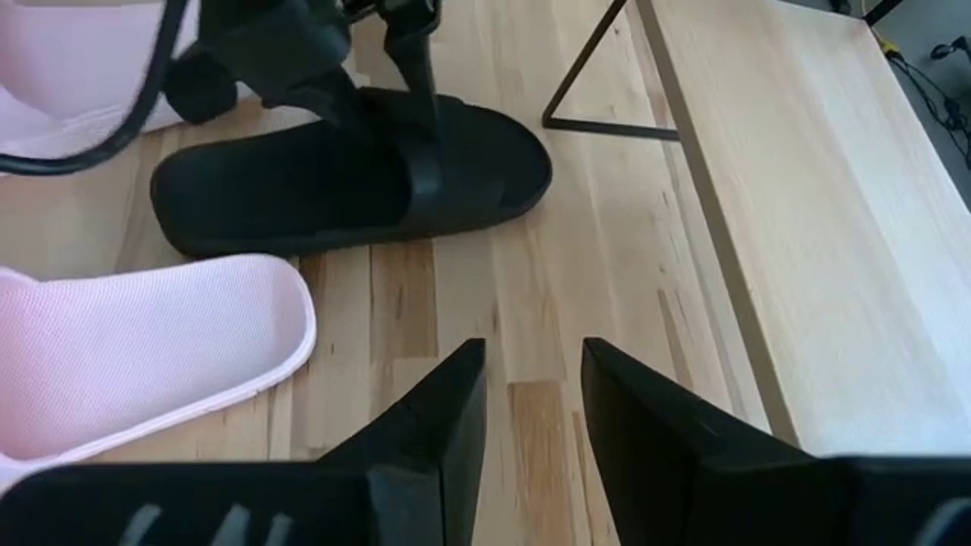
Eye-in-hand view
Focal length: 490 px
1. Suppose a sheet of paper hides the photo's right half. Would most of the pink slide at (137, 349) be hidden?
no
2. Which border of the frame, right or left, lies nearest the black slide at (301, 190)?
left
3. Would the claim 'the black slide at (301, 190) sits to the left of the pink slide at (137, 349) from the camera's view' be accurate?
no
